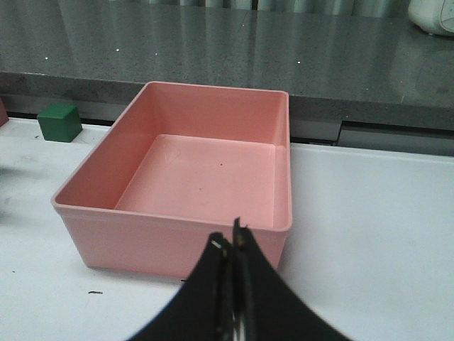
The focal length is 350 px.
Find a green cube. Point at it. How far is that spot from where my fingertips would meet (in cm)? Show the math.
Where the fingertips would meet: at (233, 258), depth: about 11.7 cm
Green cube: at (59, 120), depth: about 59.5 cm
Ahead = object depth - fingertip depth = 59.5 - 11.7 = 47.8 cm
Right of the fingertips: about -28.3 cm
Down from the fingertips: about -10.3 cm
Total distance = sqrt(ahead^2 + right^2 + down^2) = sqrt(47.8^2 + (-28.3)^2 + (-10.3)^2) = 56.5 cm
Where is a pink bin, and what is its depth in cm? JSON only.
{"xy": [193, 159], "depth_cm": 58.3}
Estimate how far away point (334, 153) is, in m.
0.613
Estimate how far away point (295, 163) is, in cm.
58.9
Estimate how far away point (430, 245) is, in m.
0.447
